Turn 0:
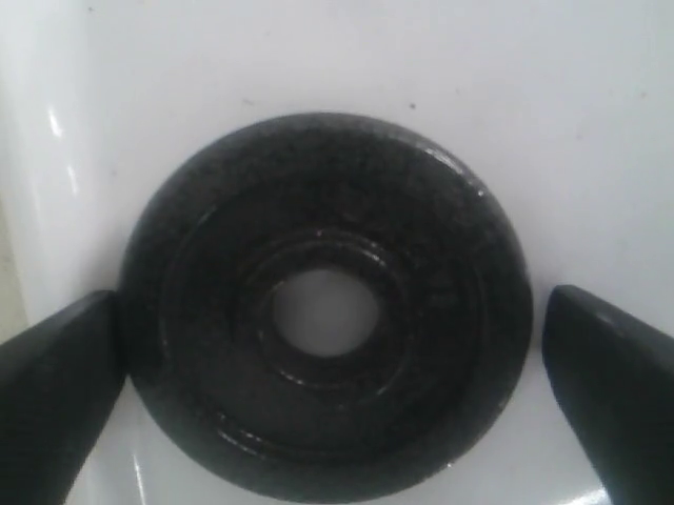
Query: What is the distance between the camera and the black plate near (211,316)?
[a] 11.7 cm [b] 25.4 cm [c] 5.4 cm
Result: a
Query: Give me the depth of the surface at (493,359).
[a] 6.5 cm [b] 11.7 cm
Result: b
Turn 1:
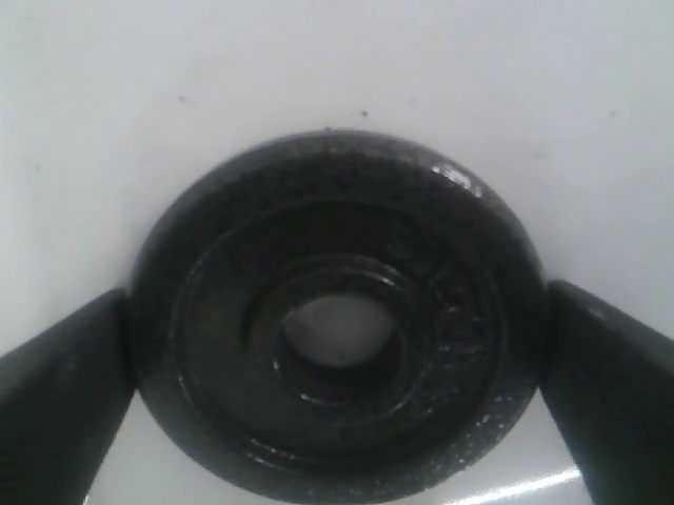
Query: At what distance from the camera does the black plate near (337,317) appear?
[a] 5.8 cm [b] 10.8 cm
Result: b
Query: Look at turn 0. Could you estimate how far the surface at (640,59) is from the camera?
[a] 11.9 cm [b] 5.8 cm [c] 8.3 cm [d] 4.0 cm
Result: a
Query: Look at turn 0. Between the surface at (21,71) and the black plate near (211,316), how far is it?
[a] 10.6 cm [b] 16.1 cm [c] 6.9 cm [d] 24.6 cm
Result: c
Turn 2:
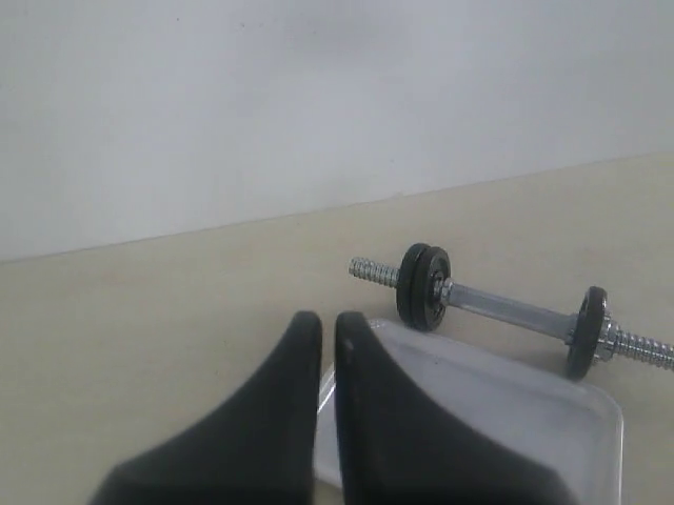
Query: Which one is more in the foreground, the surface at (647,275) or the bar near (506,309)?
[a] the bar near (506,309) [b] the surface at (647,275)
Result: a
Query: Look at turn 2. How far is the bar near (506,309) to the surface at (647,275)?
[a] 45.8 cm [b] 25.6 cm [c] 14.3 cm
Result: b
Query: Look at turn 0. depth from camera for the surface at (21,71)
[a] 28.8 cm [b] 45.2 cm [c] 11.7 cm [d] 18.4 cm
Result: c
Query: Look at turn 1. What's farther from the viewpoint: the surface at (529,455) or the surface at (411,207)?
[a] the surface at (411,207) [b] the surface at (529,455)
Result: b
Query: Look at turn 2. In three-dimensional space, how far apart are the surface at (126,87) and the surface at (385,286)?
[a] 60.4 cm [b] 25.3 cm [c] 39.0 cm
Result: c
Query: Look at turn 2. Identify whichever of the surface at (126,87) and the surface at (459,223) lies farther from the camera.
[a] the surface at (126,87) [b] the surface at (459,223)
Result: b
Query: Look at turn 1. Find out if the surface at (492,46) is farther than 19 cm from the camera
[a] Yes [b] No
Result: b
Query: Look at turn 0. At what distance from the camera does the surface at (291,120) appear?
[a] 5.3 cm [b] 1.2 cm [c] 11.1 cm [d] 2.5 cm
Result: c
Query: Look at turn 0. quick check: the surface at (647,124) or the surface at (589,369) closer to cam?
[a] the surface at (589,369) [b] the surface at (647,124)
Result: a
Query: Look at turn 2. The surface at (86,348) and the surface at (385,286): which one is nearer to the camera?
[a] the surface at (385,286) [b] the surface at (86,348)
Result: b
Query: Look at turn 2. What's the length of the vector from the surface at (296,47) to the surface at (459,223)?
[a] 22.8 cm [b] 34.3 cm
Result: b
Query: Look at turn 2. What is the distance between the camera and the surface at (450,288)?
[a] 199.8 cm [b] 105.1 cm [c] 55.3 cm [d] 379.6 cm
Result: c
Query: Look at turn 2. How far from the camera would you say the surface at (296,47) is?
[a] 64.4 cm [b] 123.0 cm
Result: a
